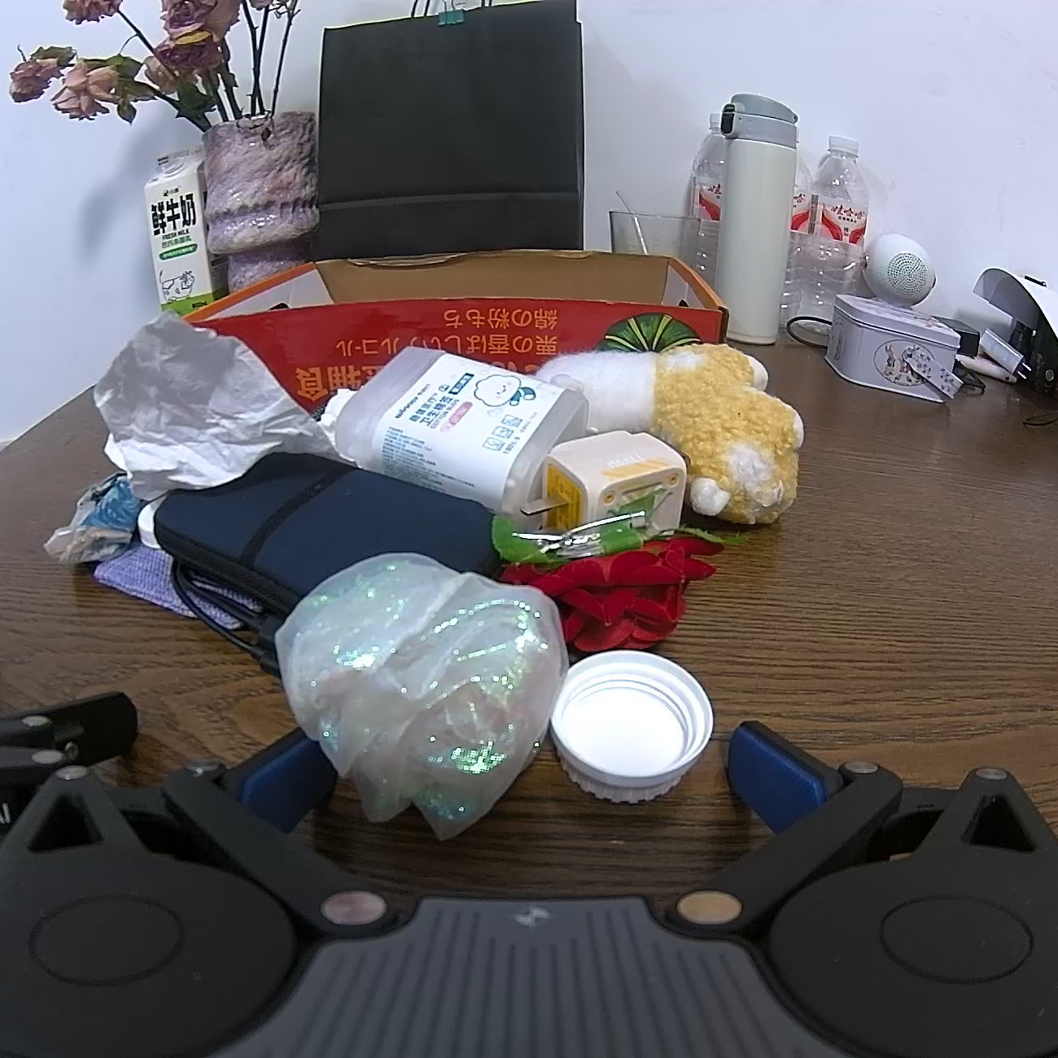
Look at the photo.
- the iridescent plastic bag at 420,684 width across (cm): 5
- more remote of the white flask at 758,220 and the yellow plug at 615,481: white flask
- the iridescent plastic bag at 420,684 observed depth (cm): 10
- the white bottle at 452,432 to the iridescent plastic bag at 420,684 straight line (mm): 131
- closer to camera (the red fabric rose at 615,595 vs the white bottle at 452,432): red fabric rose
